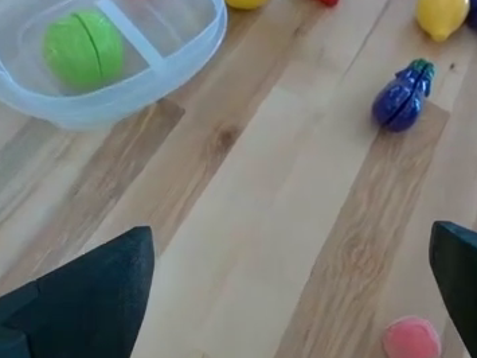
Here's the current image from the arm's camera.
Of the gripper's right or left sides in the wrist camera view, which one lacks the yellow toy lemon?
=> left
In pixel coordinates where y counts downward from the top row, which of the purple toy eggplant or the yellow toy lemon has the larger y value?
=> the purple toy eggplant
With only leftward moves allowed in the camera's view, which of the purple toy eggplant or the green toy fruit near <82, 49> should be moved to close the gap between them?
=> the purple toy eggplant
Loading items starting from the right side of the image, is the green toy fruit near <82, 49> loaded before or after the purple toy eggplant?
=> after
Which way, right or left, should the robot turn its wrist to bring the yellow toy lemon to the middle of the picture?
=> right
